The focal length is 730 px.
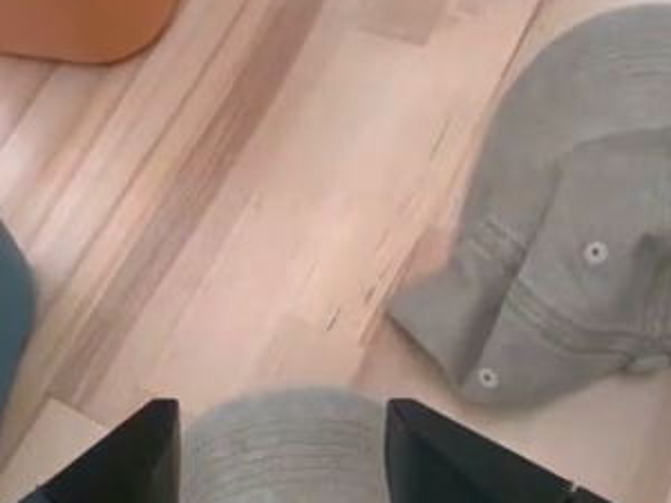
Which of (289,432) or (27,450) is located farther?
(27,450)

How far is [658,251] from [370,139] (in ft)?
0.55

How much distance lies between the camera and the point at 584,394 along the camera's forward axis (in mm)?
338

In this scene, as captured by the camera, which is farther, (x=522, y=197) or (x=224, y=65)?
(x=224, y=65)

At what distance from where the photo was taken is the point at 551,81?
0.38 meters

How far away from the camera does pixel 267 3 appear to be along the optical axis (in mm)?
459

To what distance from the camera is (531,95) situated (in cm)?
38.4

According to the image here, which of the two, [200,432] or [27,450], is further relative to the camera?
[27,450]

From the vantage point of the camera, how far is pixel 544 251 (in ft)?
1.01

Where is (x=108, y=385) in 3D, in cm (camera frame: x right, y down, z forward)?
(-11.5, 6.8, 35.1)

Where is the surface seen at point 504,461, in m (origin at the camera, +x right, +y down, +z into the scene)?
(0.019, 0.024, 0.084)

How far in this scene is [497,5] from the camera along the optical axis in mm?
444

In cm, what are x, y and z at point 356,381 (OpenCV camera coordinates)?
(0.9, 6.2, 34.6)

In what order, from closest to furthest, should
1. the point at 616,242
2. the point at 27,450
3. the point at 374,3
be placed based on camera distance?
the point at 616,242 → the point at 27,450 → the point at 374,3

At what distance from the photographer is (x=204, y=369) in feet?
1.16

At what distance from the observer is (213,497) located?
0.936ft

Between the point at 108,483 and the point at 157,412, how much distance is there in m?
0.03

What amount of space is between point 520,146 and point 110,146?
22.4 cm

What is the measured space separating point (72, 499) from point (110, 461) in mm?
11

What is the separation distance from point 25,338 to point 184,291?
0.294ft

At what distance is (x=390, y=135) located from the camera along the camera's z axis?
1.340 feet

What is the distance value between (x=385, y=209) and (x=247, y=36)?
148 millimetres

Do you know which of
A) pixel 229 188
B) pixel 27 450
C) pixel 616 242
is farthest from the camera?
pixel 229 188
